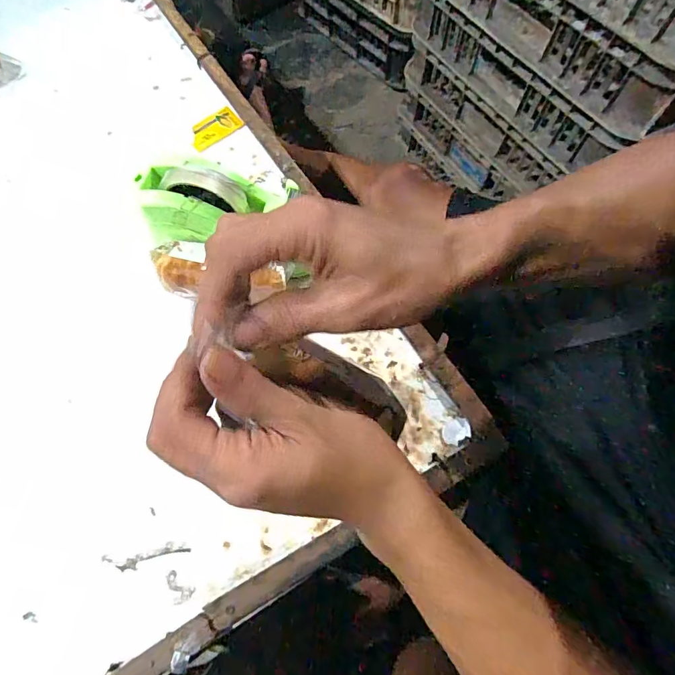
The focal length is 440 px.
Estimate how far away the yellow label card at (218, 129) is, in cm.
60.6
